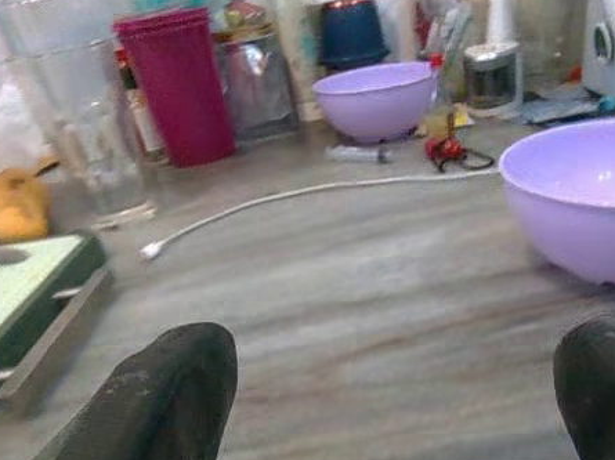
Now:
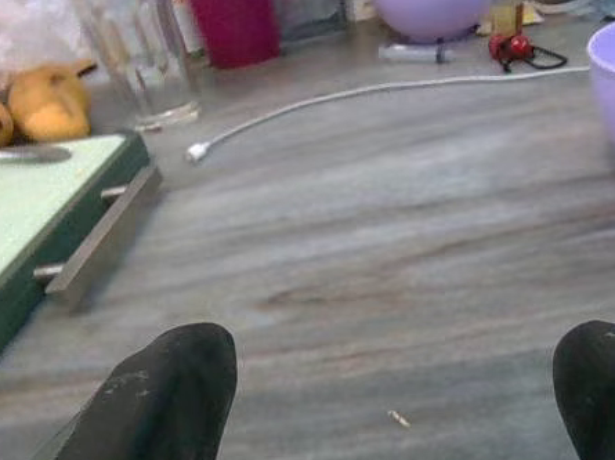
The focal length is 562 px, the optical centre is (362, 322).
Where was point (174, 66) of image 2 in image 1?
[131, 169]
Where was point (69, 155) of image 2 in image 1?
[26, 256]
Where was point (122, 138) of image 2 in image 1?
[78, 239]
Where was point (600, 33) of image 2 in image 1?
[511, 149]
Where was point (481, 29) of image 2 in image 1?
[419, 131]
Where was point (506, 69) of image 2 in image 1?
[440, 170]
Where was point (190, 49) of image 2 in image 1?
[149, 148]
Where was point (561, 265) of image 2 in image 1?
[484, 360]
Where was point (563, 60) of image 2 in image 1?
[490, 160]
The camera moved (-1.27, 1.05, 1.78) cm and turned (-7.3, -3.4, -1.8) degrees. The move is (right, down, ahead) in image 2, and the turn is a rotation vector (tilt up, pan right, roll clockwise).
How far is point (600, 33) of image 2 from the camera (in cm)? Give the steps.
Match in image 1: (511, 149)
Lens distortion: small
Corrected for the turn = (511, 149) rotated by (7.3, 3.4, 1.8) degrees = (563, 69)
Shift in x = 563 - 600 = -37 px
Pixels from centre = 563 - 362 = 201 px
Depth = (focal length × move right - pixels from centre × move ahead) / shift = (562 × (-1.27) - 201 × 1.78) / (-37) = (-713.74 - 357.78) / (-37) = -1071.52 / (-37) = 29.0 cm
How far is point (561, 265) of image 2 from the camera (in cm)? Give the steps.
Match in image 1: (484, 360)
Lens distortion: small
Corrected for the turn = (484, 360) rotated by (7.3, 3.4, 1.8) degrees = (519, 293)
Shift in x = 519 - 561 = -42 px
Pixels from centre = 519 - 362 = 157 px
Depth = (focal length × move right - pixels from centre × move ahead) / shift = (562 × (-1.27) - 157 × 1.78) / (-42) = (-713.74 - 279.46) / (-42) = -993.2 / (-42) = 23.6 cm
